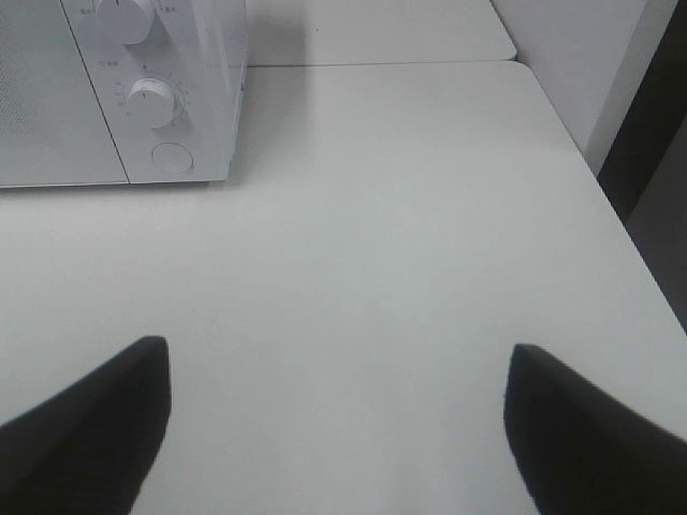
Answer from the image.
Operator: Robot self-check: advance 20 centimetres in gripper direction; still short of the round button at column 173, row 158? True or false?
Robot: true
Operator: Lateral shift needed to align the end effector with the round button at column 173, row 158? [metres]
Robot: left: 0.15 metres
